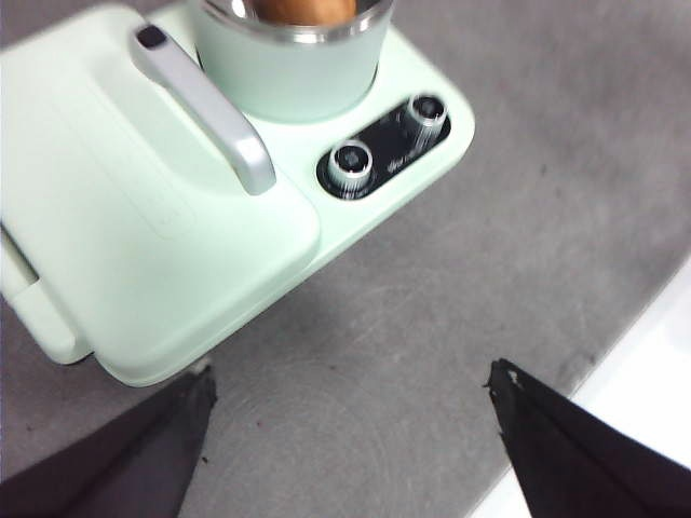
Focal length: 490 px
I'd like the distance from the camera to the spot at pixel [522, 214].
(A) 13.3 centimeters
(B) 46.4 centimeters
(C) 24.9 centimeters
(B)
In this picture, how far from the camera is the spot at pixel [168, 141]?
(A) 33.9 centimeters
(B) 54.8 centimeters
(A)
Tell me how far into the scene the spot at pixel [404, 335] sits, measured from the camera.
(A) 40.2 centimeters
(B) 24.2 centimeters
(A)
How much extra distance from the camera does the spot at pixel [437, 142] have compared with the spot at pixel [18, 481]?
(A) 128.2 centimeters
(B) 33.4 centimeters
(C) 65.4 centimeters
(B)
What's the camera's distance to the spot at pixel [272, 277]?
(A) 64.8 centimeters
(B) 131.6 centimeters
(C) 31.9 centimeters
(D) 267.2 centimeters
(C)
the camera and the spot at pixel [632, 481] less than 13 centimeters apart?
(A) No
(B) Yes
(B)
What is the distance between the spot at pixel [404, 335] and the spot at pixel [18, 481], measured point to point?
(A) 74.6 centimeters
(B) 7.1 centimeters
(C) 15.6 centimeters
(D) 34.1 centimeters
(D)
